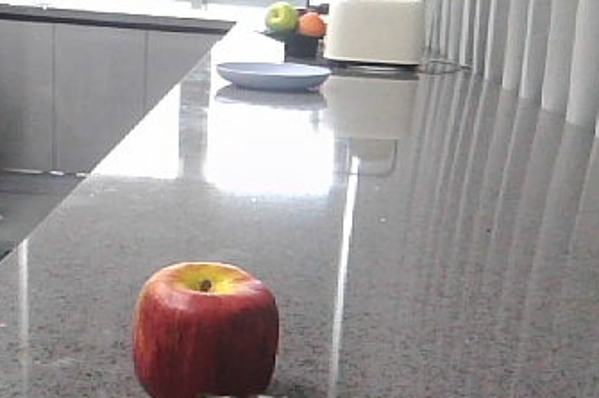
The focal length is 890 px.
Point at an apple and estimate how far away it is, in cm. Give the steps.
Location: (204, 325)
Edges: (133, 341), (276, 341)
Size in the image = 276 - 133 = 143 px
Physical size ≈ 6.6 cm
Distance = focal length × physical size / size in the image = 890 × 6.6 / 143 = 41.1 cm
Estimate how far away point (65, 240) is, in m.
0.66
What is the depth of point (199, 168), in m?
0.92
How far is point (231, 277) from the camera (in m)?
0.42
